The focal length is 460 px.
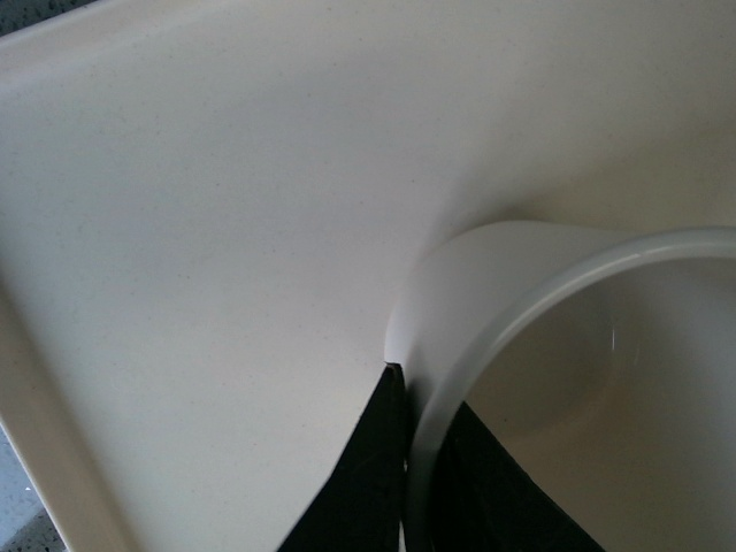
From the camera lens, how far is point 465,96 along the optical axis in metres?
0.16

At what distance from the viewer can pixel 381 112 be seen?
158mm

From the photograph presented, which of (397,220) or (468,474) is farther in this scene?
(397,220)

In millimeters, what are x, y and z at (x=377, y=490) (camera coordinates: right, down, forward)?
(2, 29, 64)

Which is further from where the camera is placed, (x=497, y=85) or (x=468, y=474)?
(x=497, y=85)

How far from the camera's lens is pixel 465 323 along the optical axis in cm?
8.0

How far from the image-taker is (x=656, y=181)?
0.17m

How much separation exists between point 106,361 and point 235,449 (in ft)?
0.18

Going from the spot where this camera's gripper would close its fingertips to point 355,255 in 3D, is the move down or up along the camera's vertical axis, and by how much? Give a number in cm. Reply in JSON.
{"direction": "up", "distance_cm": 3.1}

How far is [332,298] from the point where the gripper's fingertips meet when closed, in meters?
0.07

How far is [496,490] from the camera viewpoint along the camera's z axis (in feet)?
0.21

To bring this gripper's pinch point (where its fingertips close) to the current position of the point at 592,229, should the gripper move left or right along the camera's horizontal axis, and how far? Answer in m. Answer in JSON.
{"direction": "right", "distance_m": 0.072}

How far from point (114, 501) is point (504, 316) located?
0.16 m

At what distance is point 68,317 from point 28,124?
0.216 ft

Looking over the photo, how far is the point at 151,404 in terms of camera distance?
0.534 ft

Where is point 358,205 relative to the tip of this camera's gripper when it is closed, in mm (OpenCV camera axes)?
(-12, -49, 59)

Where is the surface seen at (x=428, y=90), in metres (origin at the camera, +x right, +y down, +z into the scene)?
(0.021, -0.067, 0.158)

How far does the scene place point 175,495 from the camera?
0.545 feet

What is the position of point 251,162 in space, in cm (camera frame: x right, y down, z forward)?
(-4.0, -4.1, 15.7)

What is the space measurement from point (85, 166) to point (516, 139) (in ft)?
0.49

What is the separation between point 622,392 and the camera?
5.97 inches

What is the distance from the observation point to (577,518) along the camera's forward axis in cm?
13.3
